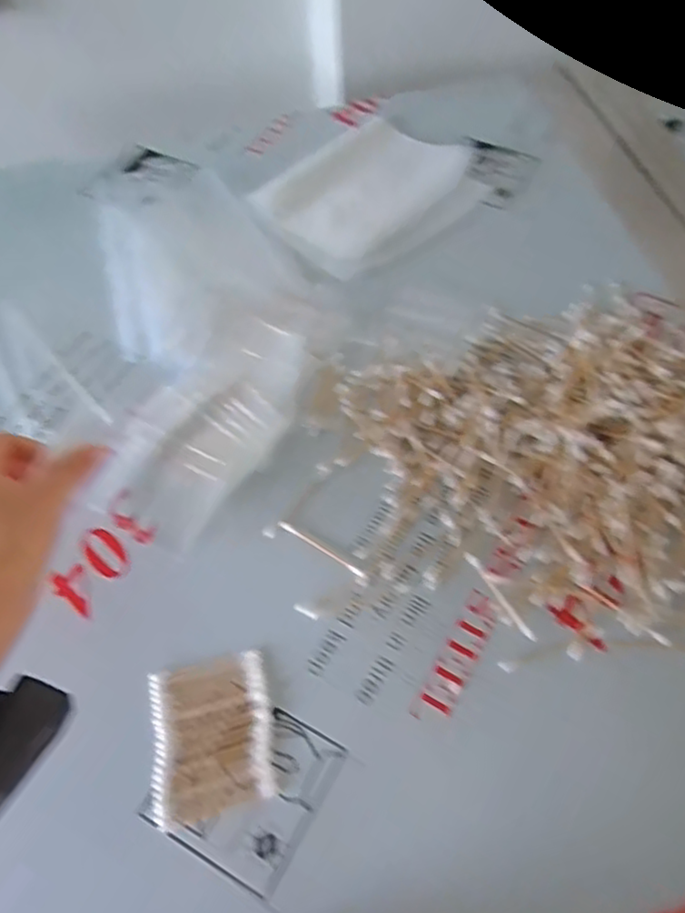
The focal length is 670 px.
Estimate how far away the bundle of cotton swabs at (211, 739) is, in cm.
42.0
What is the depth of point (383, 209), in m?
0.658
